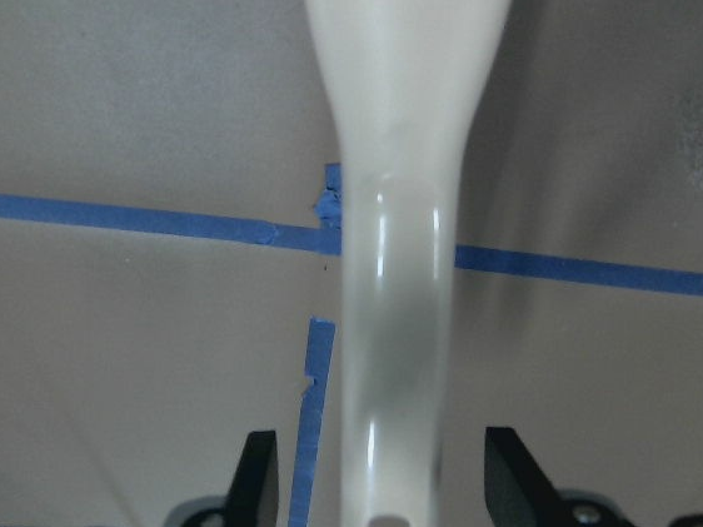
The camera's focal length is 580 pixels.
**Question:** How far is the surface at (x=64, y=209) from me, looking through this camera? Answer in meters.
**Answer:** 0.195 meters.

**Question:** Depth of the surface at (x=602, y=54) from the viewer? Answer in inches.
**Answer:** 6.1 inches.

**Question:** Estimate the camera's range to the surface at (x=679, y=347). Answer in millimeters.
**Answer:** 224 millimeters.

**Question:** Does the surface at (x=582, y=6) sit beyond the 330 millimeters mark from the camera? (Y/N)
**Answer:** N.

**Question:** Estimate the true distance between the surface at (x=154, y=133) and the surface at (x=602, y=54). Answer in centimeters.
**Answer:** 13.0 centimeters.

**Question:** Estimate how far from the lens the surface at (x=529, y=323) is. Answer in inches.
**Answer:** 8.6 inches.

